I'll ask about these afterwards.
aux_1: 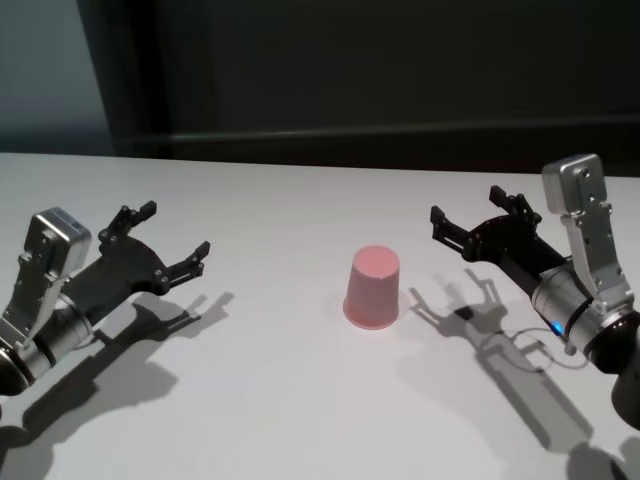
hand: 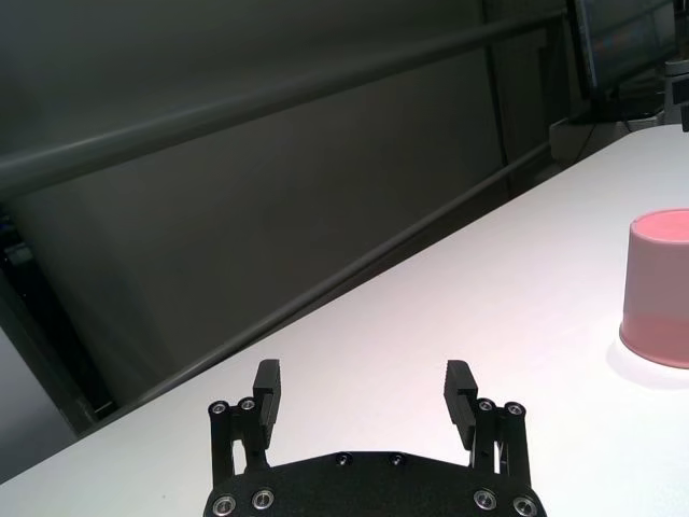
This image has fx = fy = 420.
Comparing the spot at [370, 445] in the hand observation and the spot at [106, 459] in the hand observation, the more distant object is the spot at [106, 459] in the hand observation.
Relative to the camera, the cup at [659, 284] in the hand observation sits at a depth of 24.0 cm.
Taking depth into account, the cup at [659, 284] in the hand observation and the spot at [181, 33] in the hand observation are 82.9 cm apart.
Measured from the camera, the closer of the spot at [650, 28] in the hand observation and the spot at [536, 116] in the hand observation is the spot at [650, 28] in the hand observation.
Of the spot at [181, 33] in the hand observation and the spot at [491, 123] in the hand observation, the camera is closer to the spot at [181, 33] in the hand observation.
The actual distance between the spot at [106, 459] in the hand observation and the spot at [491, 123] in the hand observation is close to 139.4 cm.
